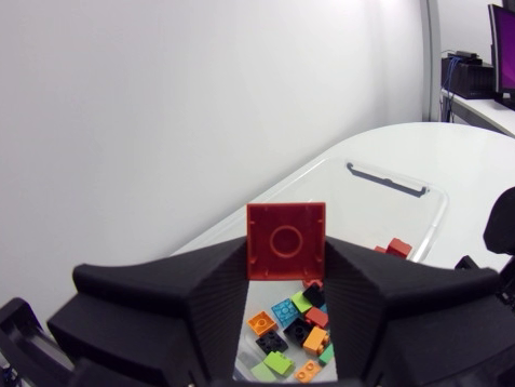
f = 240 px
the red brick measured width = 31 millimetres
the red brick observed depth = 95 millimetres
